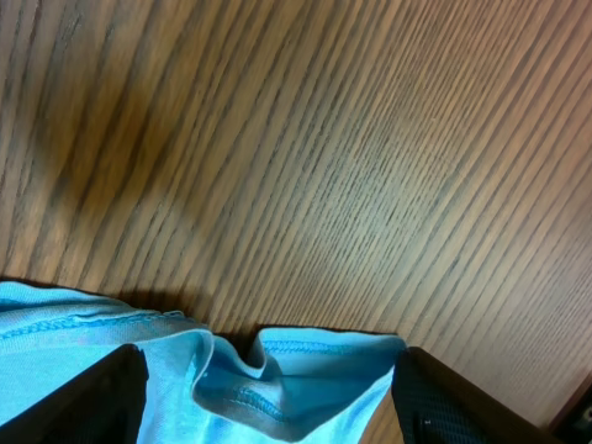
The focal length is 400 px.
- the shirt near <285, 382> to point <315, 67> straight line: 14.8cm
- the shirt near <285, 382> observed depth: 20.0cm
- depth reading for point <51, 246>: 14.5cm
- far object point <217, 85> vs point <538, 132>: point <538, 132>
